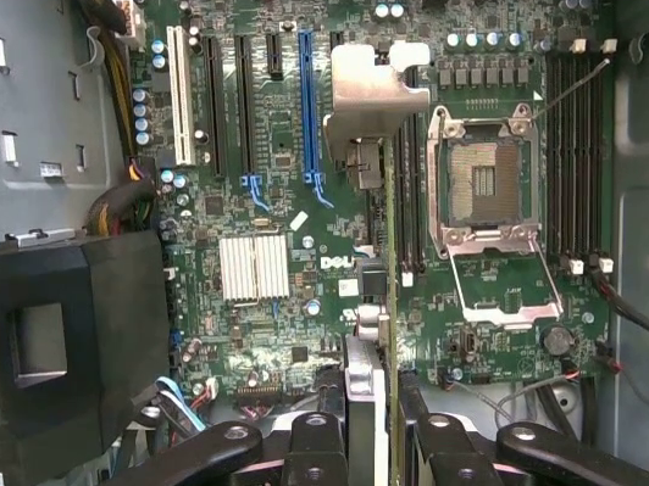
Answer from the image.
(1) Give a pixel on the black shroud, and its distance along the optical axis in inches.
Solution: [49, 333], 7.9 inches
(2) distance from point [103, 121] to point [588, 119]? Tell me briefly.
Solution: Somewhere around 12.3 inches.
(3) Give a pixel on an empty CPU socket, and its distance along the optical axis in inches.
Solution: [487, 185], 12.7 inches
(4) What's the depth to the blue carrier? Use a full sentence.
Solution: This image doesn't seem to have a blue carrier in it.
(5) farther from camera: point [23, 344] or point [587, 278]? Tell me briefly.
Solution: Point [587, 278] sits farther back.
